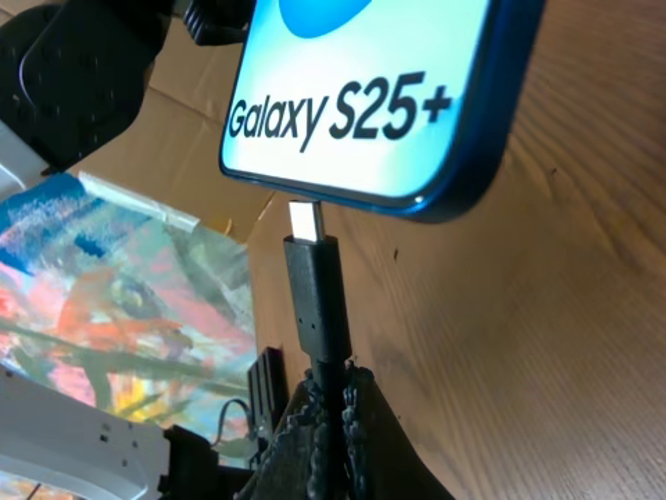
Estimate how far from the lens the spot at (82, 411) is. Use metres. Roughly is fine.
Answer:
0.36 metres
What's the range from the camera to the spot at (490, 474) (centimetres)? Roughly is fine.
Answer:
32 centimetres
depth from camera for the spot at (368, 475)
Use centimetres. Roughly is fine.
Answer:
6 centimetres
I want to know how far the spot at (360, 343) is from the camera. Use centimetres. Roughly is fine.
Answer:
50 centimetres
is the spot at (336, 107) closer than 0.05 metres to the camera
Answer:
No
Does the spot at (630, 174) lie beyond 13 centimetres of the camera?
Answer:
Yes
